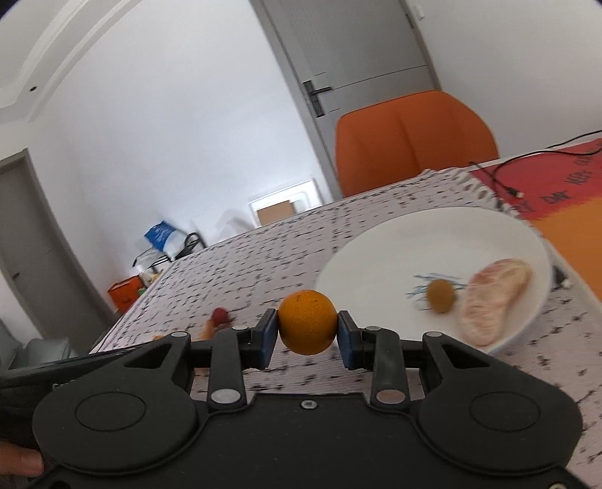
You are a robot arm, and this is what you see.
the white plate at (376, 248) minus the small olive fruit at (440, 295) depth = 9.2 centimeters
closer to camera (pixel (260, 236) vs pixel (320, 69)) = pixel (260, 236)
3D dist pixel (146, 267) to the small olive fruit at (440, 295) = 225.0 centimeters
pixel (367, 213) camera depth = 42.8 centimeters
pixel (146, 267) depth estimate = 196.3 centimeters
the white plate at (376, 248) distance from pixel (367, 213) = 14.7 centimeters
closer to viewer pixel (117, 87) vs pixel (454, 140) = pixel (454, 140)
